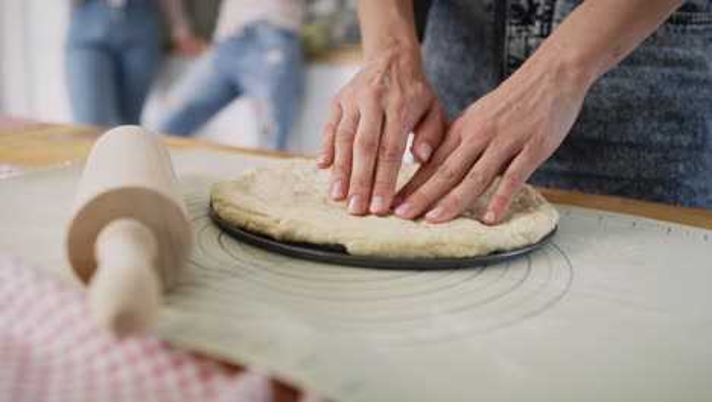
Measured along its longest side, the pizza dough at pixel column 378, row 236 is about 28 cm.
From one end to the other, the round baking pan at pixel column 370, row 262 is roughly 26 cm.
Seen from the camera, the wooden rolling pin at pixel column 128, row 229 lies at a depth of 68 cm.
